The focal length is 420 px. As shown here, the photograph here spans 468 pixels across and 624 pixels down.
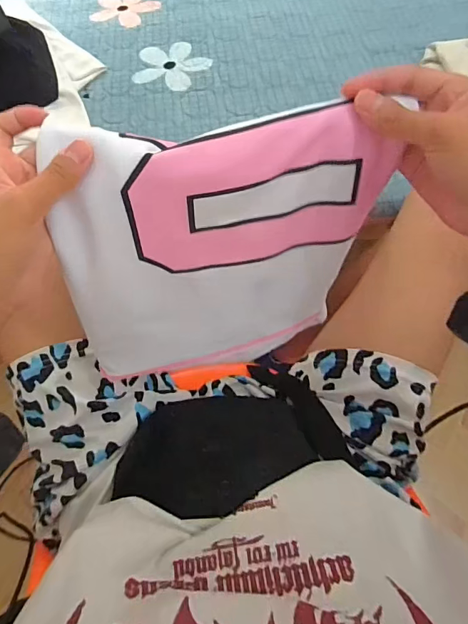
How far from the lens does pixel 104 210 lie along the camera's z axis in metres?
0.262

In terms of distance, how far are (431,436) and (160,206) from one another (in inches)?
36.66

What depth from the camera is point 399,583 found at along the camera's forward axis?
357 mm

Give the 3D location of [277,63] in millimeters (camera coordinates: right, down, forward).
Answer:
(87, -497, 751)

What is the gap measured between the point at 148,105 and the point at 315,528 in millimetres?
648

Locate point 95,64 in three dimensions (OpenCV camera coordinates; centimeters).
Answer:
(-27.2, -48.7, 70.2)

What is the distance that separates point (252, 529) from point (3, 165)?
12.63 inches

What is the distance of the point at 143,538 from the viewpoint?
36.1 cm

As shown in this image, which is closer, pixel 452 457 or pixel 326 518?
pixel 326 518

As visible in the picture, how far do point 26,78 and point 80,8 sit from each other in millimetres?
290

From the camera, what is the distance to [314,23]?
2.651 ft

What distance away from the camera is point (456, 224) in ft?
0.934

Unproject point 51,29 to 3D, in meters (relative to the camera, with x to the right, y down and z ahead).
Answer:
(-0.375, -0.578, 0.703)

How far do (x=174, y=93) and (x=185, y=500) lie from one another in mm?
632

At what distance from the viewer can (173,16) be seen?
777mm

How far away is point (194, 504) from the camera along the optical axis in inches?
18.73

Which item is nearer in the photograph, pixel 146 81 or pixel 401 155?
pixel 401 155

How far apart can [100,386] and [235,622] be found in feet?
0.795

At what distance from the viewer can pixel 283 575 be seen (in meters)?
0.364

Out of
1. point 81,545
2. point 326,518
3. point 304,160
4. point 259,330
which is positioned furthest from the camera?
point 259,330

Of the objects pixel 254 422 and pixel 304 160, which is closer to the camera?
pixel 304 160

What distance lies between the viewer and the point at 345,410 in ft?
1.701

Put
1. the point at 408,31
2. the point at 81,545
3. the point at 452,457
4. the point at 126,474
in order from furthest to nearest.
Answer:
1. the point at 452,457
2. the point at 408,31
3. the point at 126,474
4. the point at 81,545
